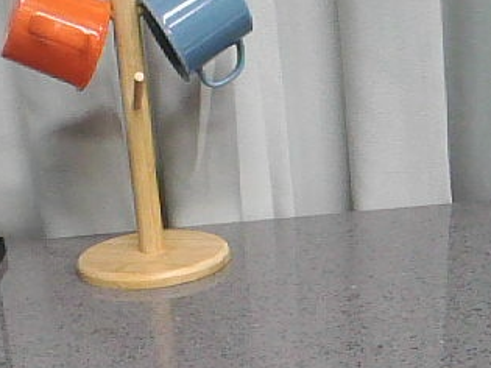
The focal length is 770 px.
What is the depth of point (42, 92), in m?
0.754
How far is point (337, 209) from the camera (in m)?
0.791
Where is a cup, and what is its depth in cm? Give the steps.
Position in the image: (56, 30)
Opposite edges: (11, 16), (102, 47)
Size in the image = √((102 − 11)² + (47 − 16)²) = 96 px
Real size ≈ 7.2 cm
Distance from the camera = focal length × real size ÷ size in the image = 770 × 7.2 ÷ 96 = 57.8 cm
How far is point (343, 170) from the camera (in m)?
0.778
